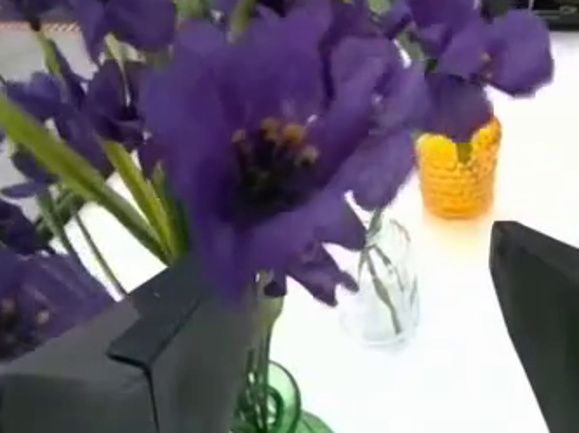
For the hand to aim right at the green vase at [291, 428], up or down according to its camera? down
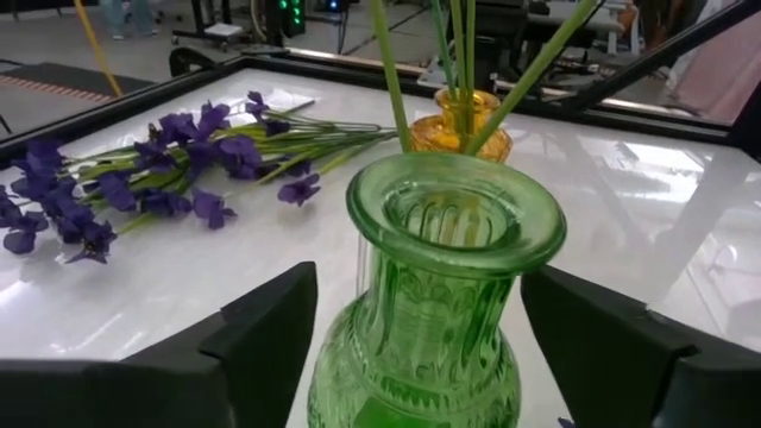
For the hand to aim right at the green vase at [447, 278], up or down according to its camera? up
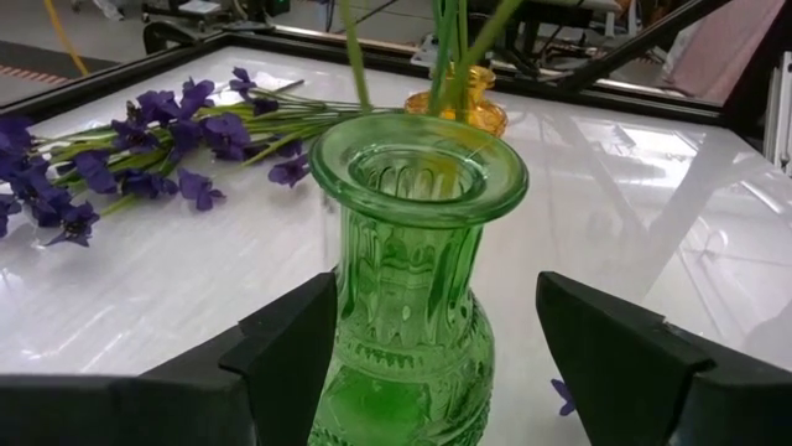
For the hand to aim right at the green vase at [422, 177], up or down according to its camera? up
